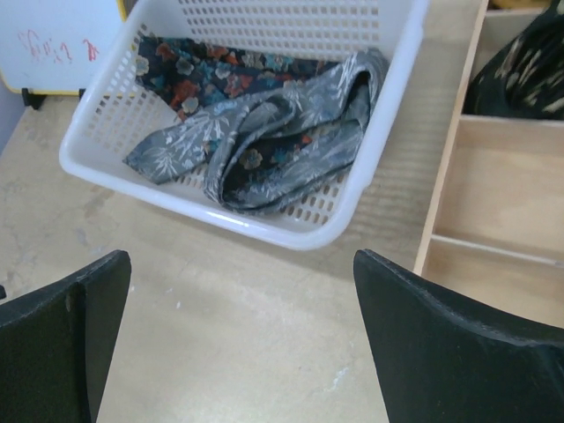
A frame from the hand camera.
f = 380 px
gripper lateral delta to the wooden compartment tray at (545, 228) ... Right by 25.0 cm
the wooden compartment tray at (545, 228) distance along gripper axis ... 10.7 cm
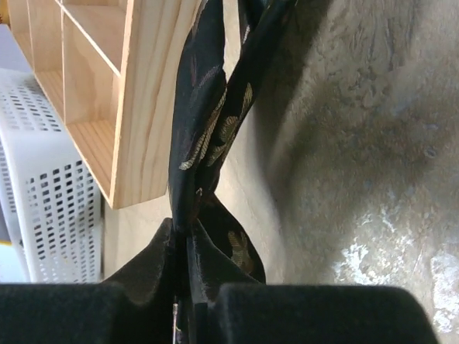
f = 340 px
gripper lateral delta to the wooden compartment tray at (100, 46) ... Left by 5.2 cm
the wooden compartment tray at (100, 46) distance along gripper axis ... 12.2 cm
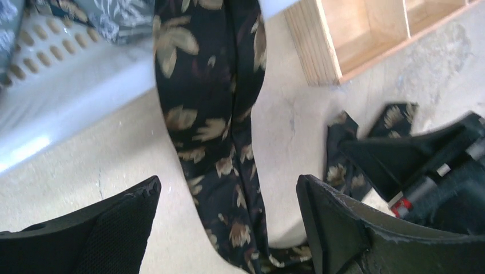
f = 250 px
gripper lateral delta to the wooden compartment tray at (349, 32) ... Right by 13.1 cm
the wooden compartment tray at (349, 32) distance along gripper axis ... 20.9 cm
